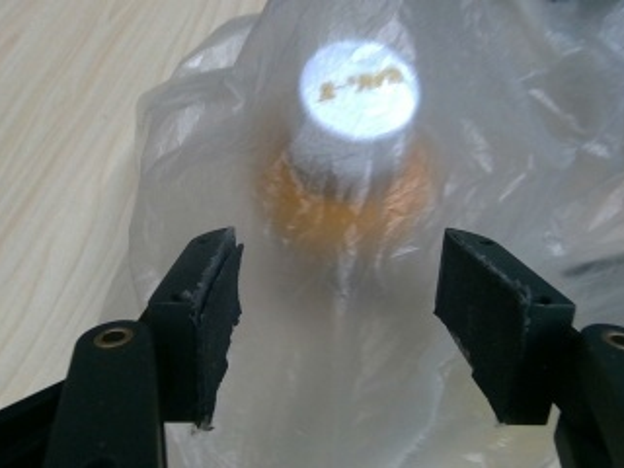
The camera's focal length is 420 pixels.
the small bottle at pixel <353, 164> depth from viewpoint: 10.8 centimeters
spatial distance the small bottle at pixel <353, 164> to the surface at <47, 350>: 21.9 centimeters
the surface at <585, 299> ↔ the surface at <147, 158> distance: 28.3 centimeters
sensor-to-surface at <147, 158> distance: 27.1 centimeters
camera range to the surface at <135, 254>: 25.3 centimeters
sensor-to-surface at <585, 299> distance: 25.2 centimeters
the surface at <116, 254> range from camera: 25.3 centimeters
